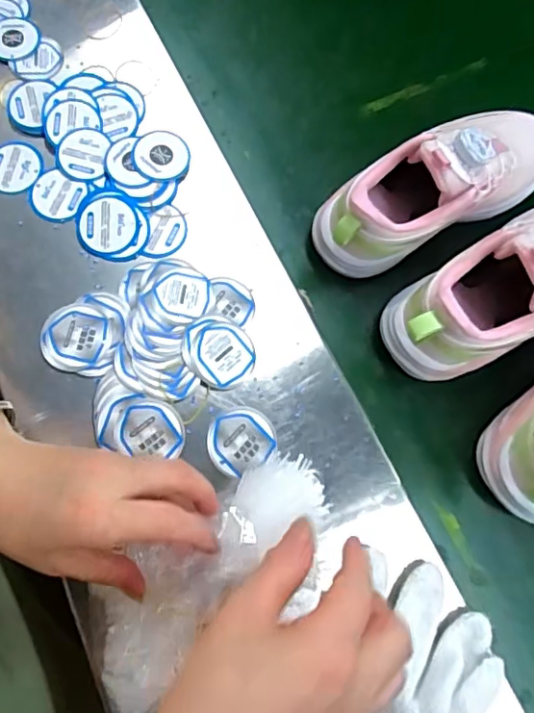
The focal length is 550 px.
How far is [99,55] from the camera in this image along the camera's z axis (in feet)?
1.473

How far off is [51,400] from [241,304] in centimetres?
16.0

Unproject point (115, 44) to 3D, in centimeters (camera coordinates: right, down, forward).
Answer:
(-14.3, -29.3, 45.3)

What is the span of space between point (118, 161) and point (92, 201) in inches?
1.66

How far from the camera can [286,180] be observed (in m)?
0.483

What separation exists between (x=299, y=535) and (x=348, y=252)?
0.224m

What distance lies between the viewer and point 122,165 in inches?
16.70

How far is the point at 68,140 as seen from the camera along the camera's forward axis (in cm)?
41.8

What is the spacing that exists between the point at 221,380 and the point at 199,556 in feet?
0.398

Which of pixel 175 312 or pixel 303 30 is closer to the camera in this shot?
pixel 175 312

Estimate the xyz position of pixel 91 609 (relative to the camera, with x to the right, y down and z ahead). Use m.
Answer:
(-0.114, 0.148, 0.354)

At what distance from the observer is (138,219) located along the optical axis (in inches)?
16.49

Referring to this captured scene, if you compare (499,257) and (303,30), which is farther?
(303,30)

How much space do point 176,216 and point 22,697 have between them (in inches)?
15.95

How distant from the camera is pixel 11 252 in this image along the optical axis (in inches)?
15.78

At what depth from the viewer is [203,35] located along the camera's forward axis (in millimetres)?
495

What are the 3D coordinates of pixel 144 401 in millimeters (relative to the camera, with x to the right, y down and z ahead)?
(-94, 27, 396)

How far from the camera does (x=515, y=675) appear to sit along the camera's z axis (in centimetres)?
45.4

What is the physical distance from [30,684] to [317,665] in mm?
330

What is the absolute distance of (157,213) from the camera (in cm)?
42.7
